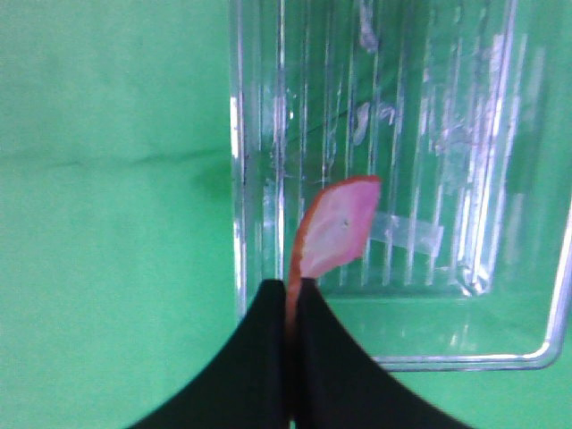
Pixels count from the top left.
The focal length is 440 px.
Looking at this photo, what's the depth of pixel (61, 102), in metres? Estimated at 0.200 m.
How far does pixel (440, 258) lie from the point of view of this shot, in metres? It's about 0.223 m away.
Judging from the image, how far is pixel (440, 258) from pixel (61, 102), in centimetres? About 19.5 cm, straight-line.
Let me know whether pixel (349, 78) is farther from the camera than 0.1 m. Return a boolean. True
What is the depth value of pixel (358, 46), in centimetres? It's 19.5 cm away.
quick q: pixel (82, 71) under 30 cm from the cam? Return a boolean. True
